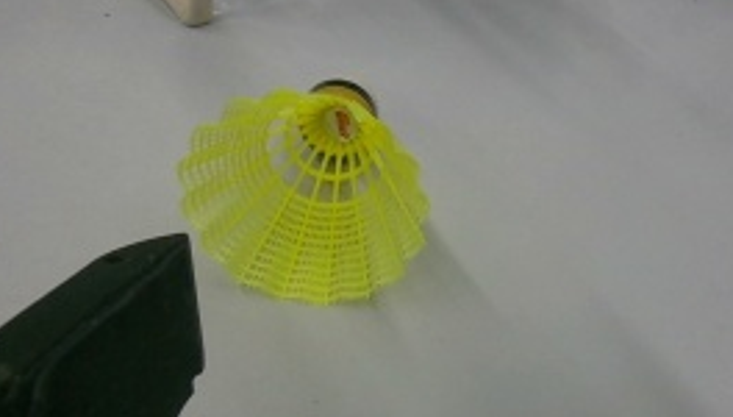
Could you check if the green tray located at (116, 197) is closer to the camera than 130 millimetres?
not in this picture
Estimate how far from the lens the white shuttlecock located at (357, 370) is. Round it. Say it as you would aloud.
not in view
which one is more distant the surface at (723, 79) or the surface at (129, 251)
the surface at (723, 79)
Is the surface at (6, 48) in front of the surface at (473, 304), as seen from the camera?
nope
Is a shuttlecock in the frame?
yep
